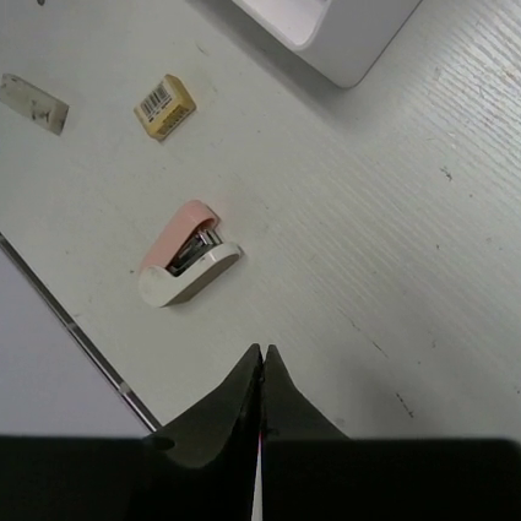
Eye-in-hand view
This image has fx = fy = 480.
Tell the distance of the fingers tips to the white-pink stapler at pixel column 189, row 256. 6.0 inches
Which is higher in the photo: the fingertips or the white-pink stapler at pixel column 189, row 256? the white-pink stapler at pixel column 189, row 256
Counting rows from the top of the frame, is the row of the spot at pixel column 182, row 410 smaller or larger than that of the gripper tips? larger
